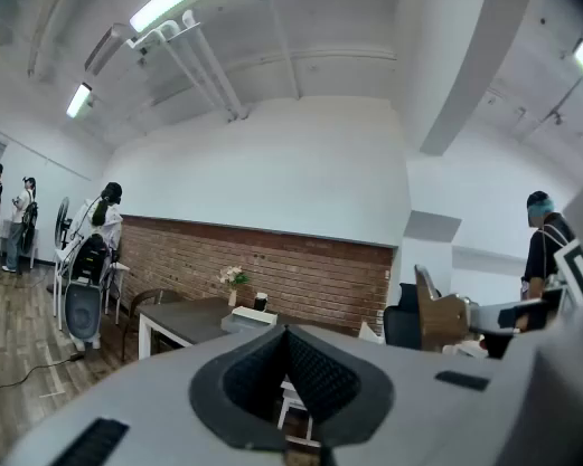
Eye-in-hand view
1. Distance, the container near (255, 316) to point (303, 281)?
0.55 metres.
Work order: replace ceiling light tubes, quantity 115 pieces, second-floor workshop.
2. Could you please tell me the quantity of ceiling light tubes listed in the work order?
115 pieces
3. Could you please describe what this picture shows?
A wide-angle view from a gripper shows a white-walled room with a brick-patterned lower wall, tables, chairs, and a few people standing at the sides.
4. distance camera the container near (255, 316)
0.89 metres.
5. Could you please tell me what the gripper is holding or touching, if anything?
The gripper does not appear to be holding anything.
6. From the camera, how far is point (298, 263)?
1.38 metres.
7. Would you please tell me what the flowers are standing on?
The flowers are in a vase on the table.
